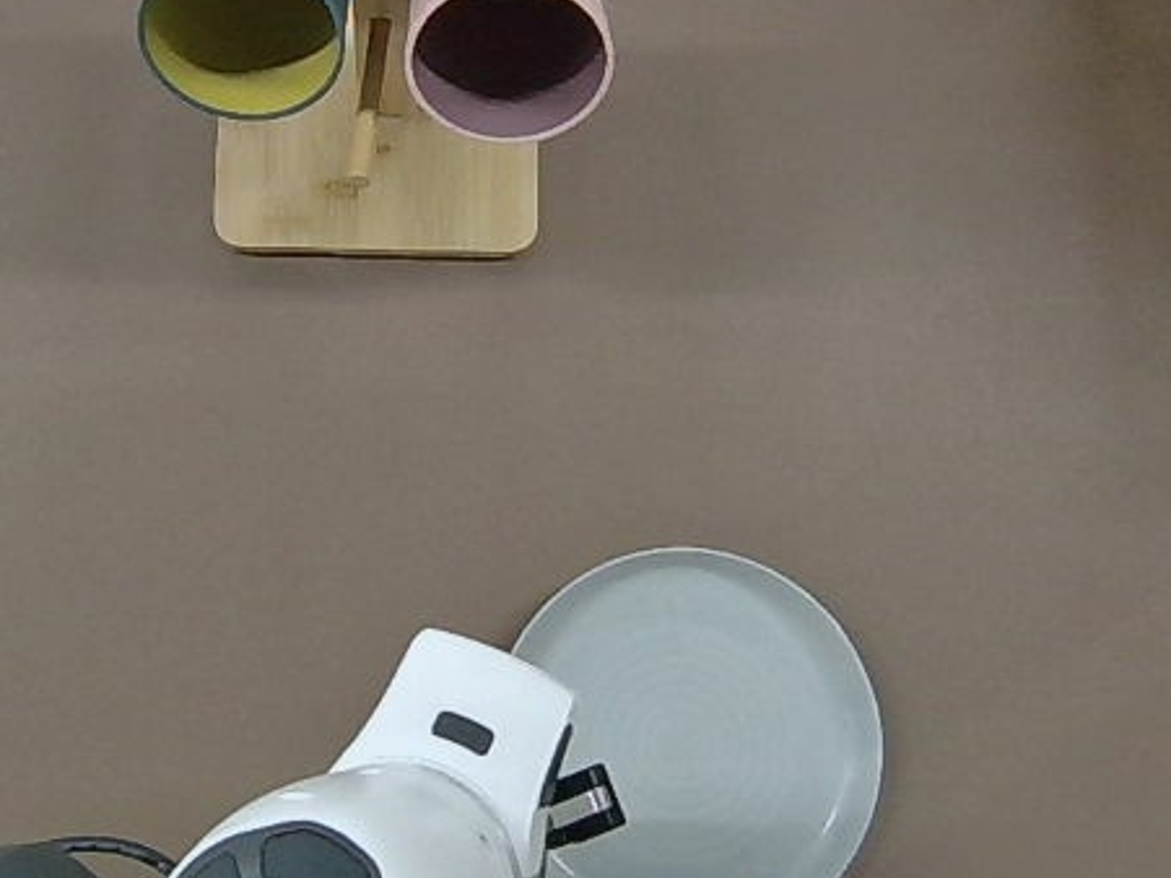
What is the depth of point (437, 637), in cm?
64.7
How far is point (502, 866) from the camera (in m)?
0.598
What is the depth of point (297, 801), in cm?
51.7
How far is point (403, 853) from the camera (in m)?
0.514
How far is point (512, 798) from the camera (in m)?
0.621
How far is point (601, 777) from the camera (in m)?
0.739
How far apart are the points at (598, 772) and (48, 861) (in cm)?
24.6
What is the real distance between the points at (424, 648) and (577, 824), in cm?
14.4
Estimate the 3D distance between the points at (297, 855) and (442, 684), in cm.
14.9
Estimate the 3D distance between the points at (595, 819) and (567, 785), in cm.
1.8
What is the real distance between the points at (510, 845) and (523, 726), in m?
0.042
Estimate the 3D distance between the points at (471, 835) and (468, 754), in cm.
4.3
